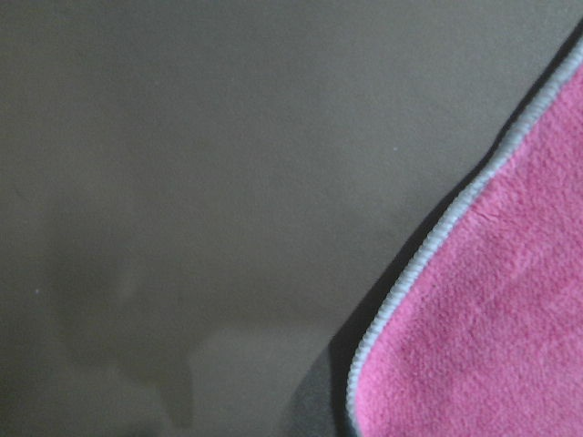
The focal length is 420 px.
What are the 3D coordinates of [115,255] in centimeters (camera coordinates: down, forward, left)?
(1.3, 15.6, 6.5)

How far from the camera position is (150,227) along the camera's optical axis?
0.156 metres

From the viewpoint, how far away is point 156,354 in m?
0.159

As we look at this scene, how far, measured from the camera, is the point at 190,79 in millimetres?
154

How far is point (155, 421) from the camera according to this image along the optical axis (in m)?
0.160

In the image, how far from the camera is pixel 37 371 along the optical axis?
15.8 centimetres

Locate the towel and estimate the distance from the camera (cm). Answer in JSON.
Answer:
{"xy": [492, 320], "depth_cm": 15.9}

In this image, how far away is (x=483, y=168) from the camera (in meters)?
0.157

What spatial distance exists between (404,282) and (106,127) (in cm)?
12.2

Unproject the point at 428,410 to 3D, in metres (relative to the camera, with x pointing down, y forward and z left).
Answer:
(0.072, 0.161, -0.052)

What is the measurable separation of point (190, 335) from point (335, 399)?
0.060 meters

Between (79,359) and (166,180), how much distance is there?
0.244 ft

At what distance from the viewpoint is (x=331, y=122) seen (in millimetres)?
156

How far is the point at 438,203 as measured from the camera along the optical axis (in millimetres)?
158

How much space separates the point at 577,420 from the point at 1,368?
0.220m
